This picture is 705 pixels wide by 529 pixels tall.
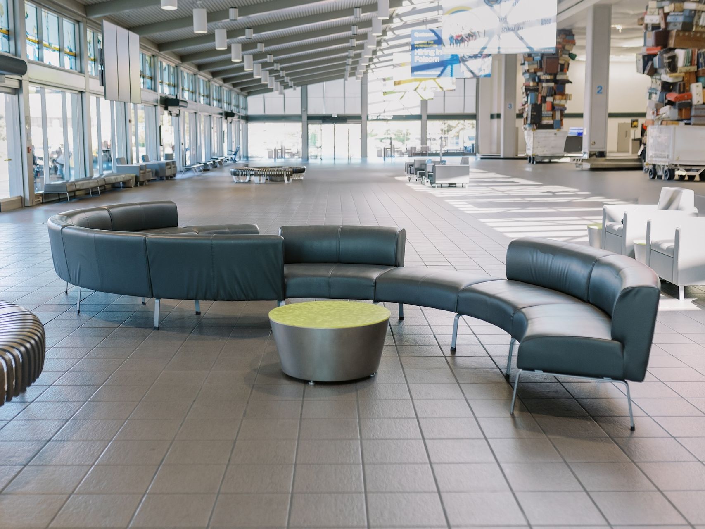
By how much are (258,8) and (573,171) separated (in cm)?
1177

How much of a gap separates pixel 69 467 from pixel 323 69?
33685mm

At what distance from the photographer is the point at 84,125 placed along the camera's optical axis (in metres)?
16.9

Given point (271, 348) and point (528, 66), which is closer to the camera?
point (271, 348)

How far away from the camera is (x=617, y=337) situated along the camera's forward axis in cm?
342

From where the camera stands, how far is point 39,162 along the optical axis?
14902mm

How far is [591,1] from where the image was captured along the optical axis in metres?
23.4

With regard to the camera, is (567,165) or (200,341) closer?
(200,341)

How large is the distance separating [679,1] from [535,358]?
1656cm

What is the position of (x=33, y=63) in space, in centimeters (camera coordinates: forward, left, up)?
(1402, 610, 384)

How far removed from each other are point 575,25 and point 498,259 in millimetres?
23426

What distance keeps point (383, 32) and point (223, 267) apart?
24.5m

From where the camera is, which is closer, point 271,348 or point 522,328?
point 522,328

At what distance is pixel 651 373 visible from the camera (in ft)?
13.7

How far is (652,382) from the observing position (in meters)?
4.01

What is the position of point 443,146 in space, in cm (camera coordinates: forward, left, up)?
(4174, -517, 668)

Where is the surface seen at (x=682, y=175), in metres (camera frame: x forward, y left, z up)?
(17.96, -8.06, 2.19)

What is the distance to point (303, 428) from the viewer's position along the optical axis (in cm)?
337

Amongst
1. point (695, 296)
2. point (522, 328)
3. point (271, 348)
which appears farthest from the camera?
point (695, 296)

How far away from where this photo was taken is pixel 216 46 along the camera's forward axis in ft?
59.6

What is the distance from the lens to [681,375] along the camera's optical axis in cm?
412

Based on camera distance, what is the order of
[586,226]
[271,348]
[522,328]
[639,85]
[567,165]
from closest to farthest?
1. [522,328]
2. [271,348]
3. [586,226]
4. [567,165]
5. [639,85]

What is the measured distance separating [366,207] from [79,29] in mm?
8317
